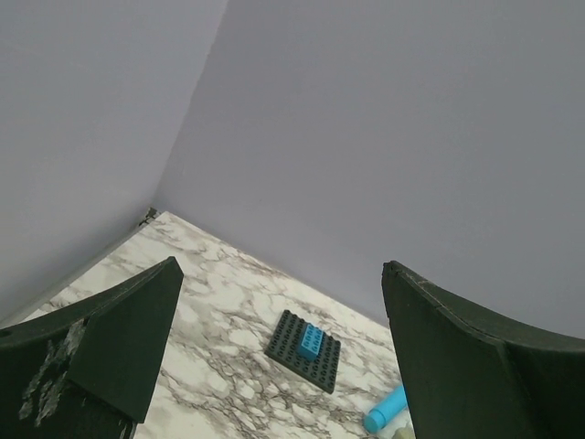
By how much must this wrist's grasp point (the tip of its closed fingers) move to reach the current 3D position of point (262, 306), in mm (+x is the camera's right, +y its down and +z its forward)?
(-55, 139, 532)

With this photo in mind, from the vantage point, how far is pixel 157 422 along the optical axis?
40.6cm

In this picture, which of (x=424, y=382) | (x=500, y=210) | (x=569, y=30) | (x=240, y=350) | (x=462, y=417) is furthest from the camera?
(x=500, y=210)

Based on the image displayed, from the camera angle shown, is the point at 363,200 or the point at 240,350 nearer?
the point at 240,350

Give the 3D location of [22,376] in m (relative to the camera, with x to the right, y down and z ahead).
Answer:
(-0.049, 0.027, 0.064)

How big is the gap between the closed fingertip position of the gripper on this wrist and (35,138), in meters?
0.342

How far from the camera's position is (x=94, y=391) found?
0.086 meters

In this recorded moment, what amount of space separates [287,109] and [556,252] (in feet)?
2.066

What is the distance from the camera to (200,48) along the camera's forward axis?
0.632m

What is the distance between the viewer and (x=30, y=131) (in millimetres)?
343

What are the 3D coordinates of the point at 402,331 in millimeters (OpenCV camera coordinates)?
(37, 37, 122)

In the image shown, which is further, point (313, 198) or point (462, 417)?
point (313, 198)

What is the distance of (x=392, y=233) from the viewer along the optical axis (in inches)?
30.26

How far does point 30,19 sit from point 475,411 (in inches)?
15.17

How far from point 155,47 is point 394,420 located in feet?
2.243

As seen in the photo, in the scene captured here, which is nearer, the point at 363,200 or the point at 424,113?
the point at 424,113

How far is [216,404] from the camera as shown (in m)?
0.462

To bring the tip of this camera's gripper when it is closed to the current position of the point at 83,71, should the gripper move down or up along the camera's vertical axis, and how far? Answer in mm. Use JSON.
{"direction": "up", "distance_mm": 179}

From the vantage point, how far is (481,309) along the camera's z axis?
0.093 m

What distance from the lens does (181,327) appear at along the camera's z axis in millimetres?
540

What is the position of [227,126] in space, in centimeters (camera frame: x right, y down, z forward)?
(-13.8, -19.8, 72.7)

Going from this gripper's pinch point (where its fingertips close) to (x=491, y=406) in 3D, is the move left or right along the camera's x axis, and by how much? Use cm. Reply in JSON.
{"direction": "right", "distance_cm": 4.4}

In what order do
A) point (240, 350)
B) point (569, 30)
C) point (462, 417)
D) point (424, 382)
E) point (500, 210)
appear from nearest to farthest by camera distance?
point (462, 417), point (424, 382), point (240, 350), point (569, 30), point (500, 210)

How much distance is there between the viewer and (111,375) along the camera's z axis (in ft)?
0.310

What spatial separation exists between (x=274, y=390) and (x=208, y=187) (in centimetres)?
44.2

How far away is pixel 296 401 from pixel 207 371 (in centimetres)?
14.2

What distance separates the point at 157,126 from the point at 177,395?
436 mm
